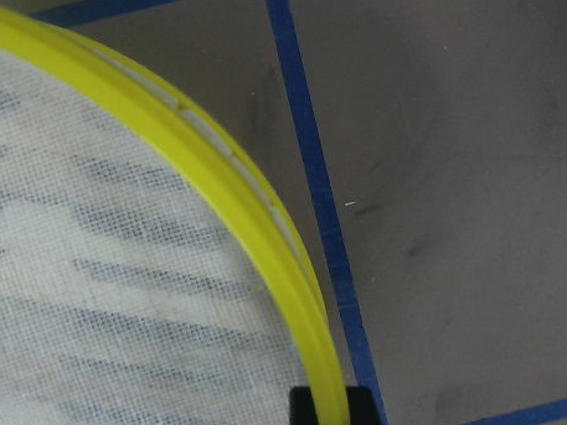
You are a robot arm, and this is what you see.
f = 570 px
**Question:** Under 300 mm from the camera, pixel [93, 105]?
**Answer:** yes

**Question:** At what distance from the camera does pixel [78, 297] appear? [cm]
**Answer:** 16.4 cm from the camera.

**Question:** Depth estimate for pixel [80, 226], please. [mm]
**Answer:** 160 mm from the camera.

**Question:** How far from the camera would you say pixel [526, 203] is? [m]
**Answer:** Looks like 0.269 m.

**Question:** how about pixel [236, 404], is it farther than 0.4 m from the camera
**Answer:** no

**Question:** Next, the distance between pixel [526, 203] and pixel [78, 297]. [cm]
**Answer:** Around 20.5 cm.

